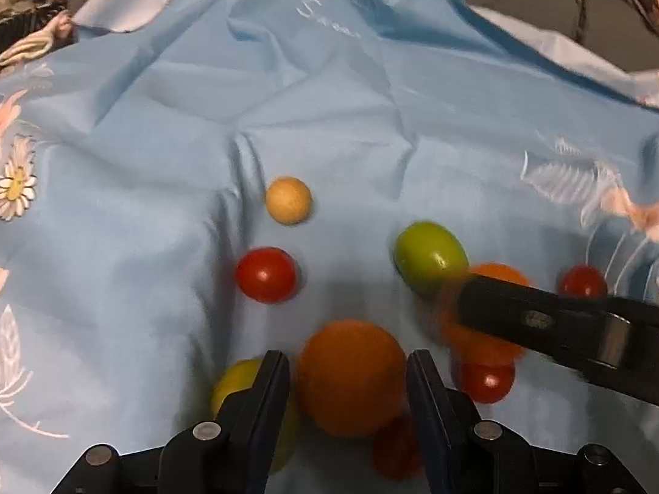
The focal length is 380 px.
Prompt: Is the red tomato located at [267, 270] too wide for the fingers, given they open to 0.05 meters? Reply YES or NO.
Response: NO

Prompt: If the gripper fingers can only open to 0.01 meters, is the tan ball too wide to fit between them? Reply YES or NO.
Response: YES

